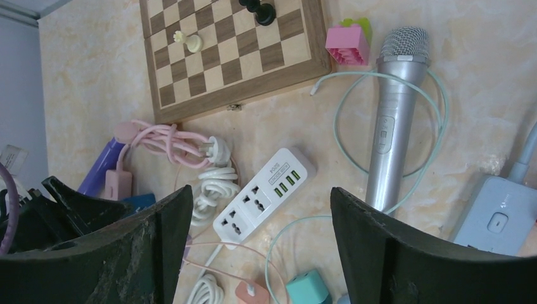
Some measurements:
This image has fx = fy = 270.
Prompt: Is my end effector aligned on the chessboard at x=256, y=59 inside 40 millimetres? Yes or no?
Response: No.

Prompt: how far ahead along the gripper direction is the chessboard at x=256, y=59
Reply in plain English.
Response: The fingertips would draw even with the chessboard at x=256, y=59 after a forward move of 0.237 metres.

